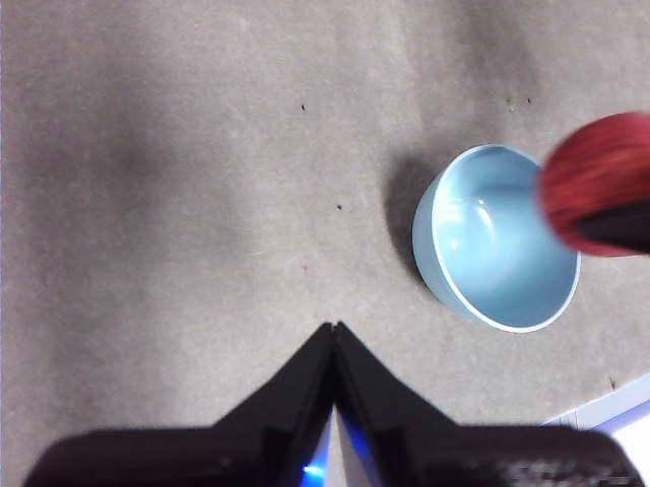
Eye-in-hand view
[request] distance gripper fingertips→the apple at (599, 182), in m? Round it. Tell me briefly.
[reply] Distance from the fingertips to the apple at (599, 182): 0.16 m.
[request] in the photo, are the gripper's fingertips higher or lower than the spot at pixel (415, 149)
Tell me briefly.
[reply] In the photo, the gripper's fingertips appear lower than the spot at pixel (415, 149).
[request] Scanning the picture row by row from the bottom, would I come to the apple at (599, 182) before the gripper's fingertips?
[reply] No.
